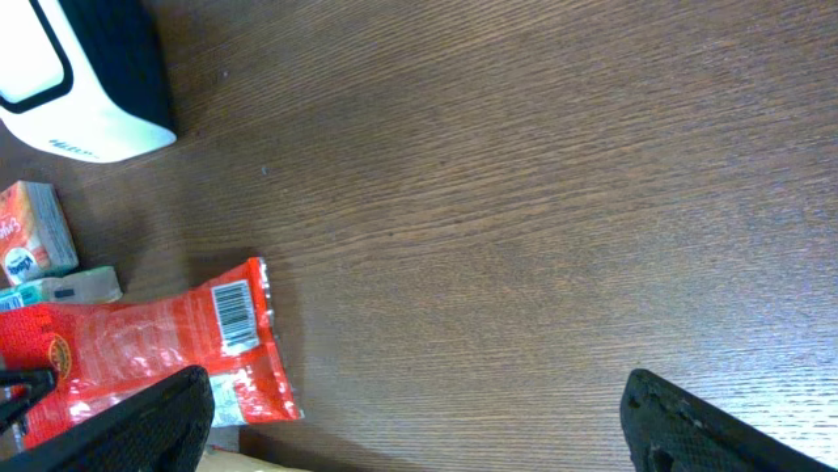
**Question:** How far to the left or right of where the gripper is pointing is the red plastic snack packet near column 114, row 346?
**Answer:** Close to 0.199 m to the left.

**Question:** After a 0.095 m push forward along its pointing axis, is the end effector still shy of the red plastic snack packet near column 114, row 346?
**Answer:** yes

